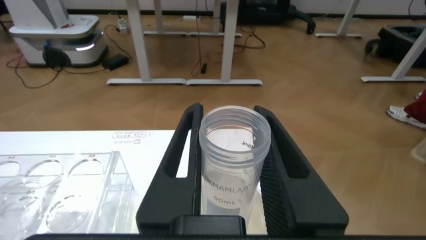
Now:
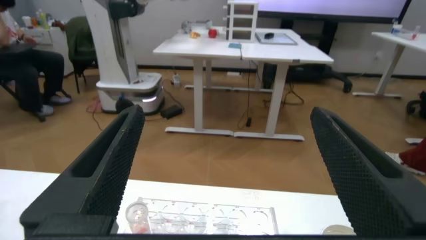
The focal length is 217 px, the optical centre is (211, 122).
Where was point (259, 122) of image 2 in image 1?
[215, 68]
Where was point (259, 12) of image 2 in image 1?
out of view
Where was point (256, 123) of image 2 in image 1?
[212, 69]
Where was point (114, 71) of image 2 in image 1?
[31, 12]
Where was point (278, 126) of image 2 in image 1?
[235, 71]
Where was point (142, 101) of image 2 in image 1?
[76, 49]
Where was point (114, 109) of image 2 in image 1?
[42, 61]
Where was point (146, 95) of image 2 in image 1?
[80, 43]
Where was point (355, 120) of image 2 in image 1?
[315, 61]
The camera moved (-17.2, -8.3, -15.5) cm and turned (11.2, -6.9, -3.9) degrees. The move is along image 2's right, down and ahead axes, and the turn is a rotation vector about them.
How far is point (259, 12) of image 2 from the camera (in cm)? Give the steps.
Same point in image 1: out of view, so can't triangulate
Depth by eye: about 250.8 cm
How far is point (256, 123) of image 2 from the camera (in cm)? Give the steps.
Same point in image 1: (212, 69)
Lens distortion: small
With the camera's turn undone = (212, 69) rotated by (-11.2, 6.9, 3.9) degrees = (240, 113)
Shift in x = 240 - 256 = -16 px
Pixels from centre = 240 - 211 = 29 px
Depth = (focal length * move right - pixels from centre * move ahead) / shift = (217 * (-17.2) - 29 * (-15.5)) / (-16) = (-3732.4 - (-449.5)) / (-16) = -3282.9 / (-16) = 205.2 cm
